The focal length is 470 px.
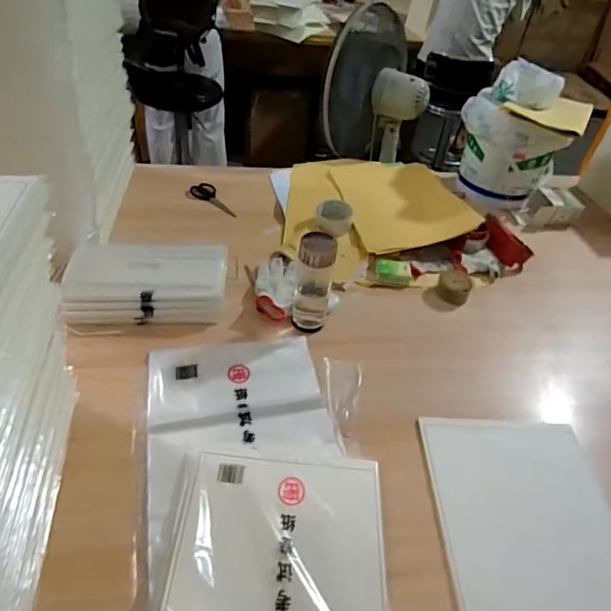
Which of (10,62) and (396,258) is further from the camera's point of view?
(396,258)

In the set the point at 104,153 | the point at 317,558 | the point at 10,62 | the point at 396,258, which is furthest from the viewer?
the point at 396,258

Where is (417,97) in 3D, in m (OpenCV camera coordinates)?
(0.312, -0.580, 1.302)

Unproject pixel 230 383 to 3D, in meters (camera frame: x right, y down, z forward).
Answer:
(-0.128, 0.132, 0.793)

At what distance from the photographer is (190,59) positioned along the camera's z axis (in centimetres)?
208.9

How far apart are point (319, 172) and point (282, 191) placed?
0.141 m

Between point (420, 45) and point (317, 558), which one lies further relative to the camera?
point (420, 45)

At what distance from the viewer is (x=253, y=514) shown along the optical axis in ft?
2.045

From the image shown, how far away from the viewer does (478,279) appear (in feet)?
3.518

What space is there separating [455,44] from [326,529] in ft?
7.872

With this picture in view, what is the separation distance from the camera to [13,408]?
468 millimetres

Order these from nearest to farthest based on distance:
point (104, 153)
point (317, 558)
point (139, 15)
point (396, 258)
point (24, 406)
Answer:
1. point (24, 406)
2. point (317, 558)
3. point (104, 153)
4. point (396, 258)
5. point (139, 15)

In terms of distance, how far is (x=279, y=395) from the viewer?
2.563 ft

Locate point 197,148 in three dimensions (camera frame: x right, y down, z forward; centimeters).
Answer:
(-57.1, -83.0, 246.0)

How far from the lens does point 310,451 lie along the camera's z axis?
707mm

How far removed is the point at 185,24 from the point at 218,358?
1778 mm

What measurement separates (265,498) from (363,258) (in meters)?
0.590

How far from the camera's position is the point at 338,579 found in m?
0.581

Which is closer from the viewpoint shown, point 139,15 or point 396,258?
point 396,258

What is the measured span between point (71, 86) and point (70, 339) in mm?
422

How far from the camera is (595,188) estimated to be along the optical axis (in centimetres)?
131.2

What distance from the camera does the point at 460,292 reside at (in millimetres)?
977

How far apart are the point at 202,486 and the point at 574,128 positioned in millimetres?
1156
